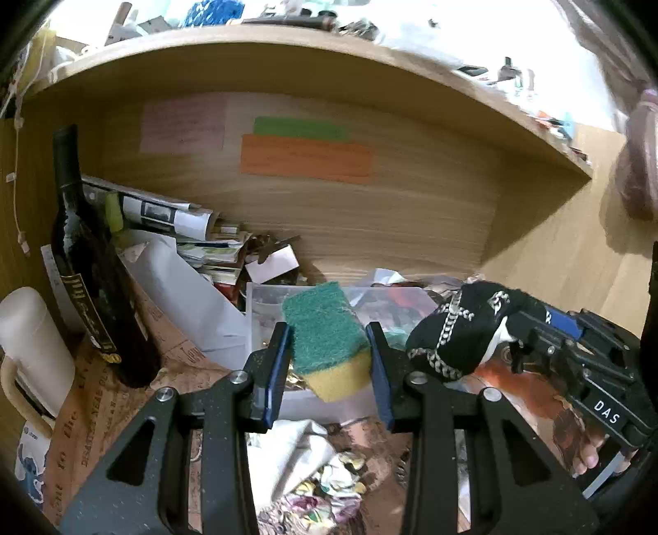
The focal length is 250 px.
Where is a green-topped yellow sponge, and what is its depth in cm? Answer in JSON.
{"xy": [330, 340], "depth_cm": 10.0}
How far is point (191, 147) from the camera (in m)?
0.313
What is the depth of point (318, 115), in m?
0.332
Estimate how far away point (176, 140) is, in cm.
30.1
